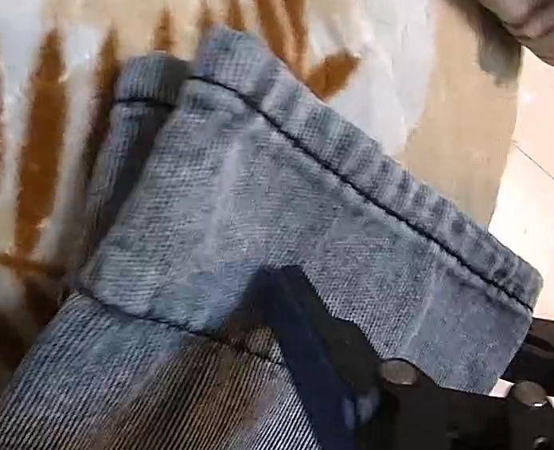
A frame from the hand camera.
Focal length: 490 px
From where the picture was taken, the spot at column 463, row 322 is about 16.4cm away.
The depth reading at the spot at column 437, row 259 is 15.0cm.
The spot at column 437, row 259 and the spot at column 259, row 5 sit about 9.3cm from each other.
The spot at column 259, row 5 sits 12.6cm from the camera.
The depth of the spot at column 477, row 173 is 19.3cm.
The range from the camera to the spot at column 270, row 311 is 11.9cm.
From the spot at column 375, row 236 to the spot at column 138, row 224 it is 6.7cm.
